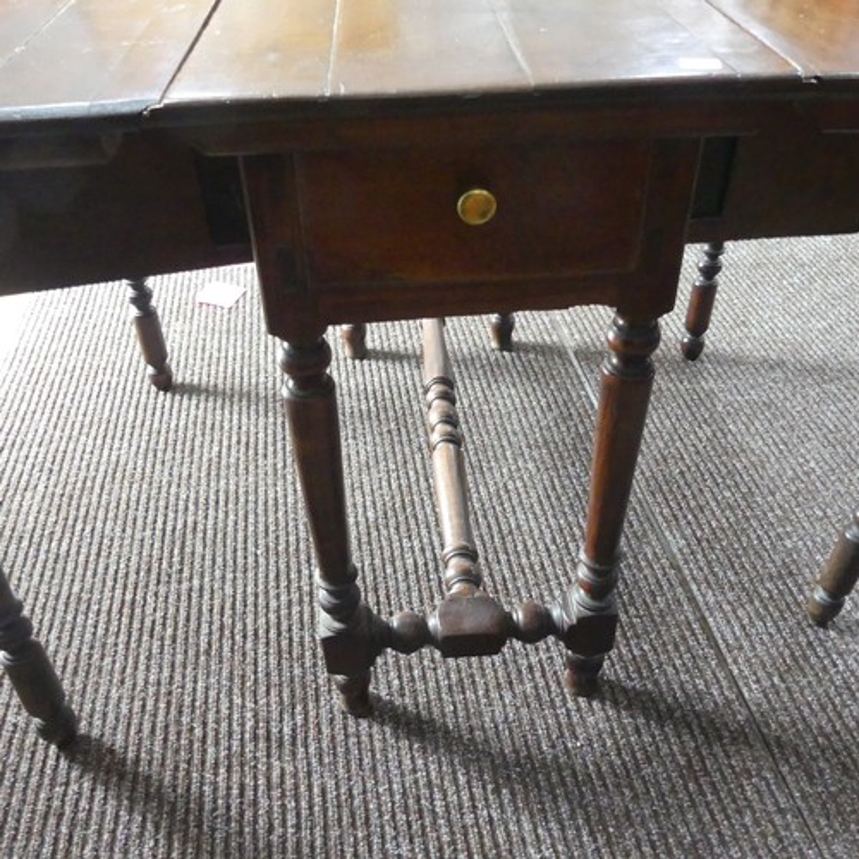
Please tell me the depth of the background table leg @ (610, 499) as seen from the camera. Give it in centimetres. Estimated at 169 centimetres.
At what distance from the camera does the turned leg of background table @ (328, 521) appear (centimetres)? About 168 centimetres.
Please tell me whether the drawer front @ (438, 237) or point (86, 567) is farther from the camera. Point (86, 567) is farther.
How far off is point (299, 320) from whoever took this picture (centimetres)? Roughly 147 centimetres from the viewpoint.
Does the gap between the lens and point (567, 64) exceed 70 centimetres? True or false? True.
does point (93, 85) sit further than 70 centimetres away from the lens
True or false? True.
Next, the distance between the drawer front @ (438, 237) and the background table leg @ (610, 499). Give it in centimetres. Around 46 centimetres.
